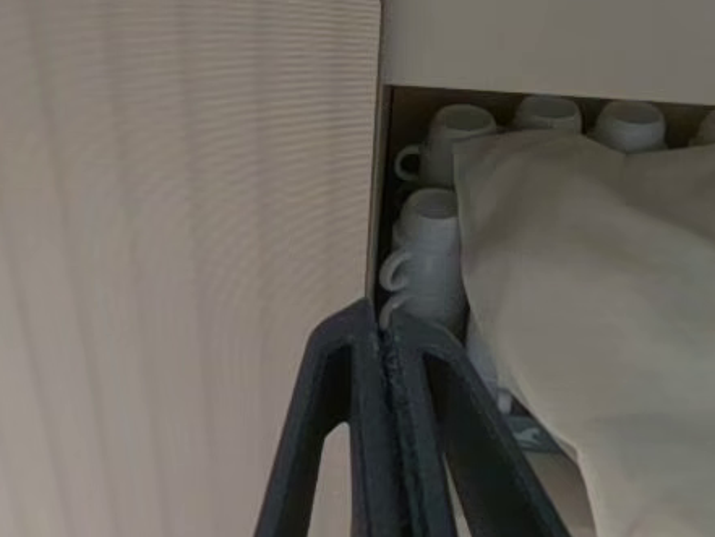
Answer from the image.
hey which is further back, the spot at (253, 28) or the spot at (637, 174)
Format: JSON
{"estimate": "spot at (637, 174)"}
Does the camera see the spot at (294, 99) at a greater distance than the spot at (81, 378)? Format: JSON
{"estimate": false}
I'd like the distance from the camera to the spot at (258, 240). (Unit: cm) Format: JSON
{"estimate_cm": 70.1}
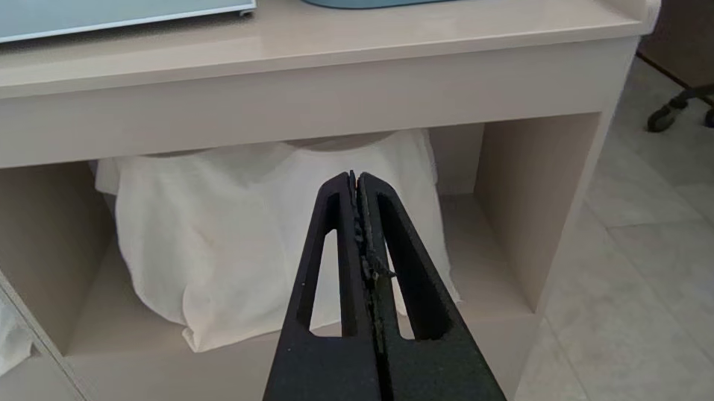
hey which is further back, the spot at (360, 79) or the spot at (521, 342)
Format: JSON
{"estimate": "spot at (521, 342)"}
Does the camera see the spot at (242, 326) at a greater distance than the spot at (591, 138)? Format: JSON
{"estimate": true}
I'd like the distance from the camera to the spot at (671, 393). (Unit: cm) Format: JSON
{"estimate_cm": 116.1}
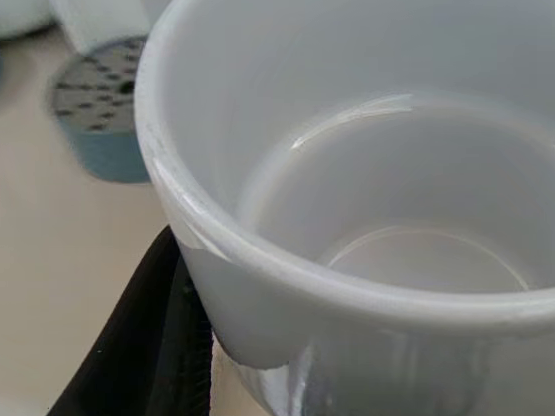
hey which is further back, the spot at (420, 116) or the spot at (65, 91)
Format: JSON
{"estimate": "spot at (65, 91)"}
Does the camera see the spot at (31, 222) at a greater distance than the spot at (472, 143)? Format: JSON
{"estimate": true}
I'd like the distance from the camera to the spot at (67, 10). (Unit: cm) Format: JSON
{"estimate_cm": 57.7}
